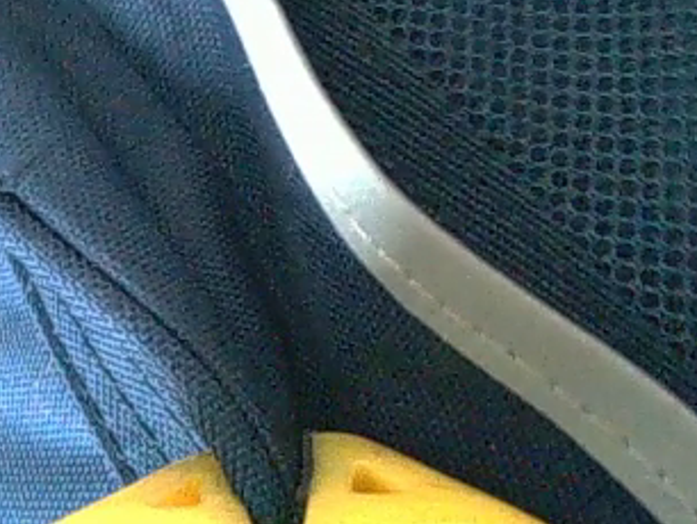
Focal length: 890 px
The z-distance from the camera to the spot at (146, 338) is 9 cm.
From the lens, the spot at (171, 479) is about 8 cm away.
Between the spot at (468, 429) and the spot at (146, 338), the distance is 4 cm.
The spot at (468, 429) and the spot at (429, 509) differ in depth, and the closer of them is the spot at (429, 509).
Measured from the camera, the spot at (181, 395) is 9 cm away.
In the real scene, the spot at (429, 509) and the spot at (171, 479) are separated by 2 cm, point to point.
